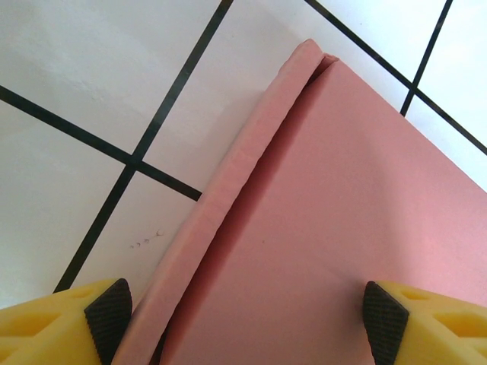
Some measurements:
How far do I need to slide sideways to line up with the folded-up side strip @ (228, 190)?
My estimate is 0.5cm left.
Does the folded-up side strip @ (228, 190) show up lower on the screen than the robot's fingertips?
No.
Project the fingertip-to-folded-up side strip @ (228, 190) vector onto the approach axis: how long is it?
The folded-up side strip @ (228, 190) is 0.7cm ahead.
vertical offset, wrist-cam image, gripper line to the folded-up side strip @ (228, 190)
Roughly 3.3cm up.
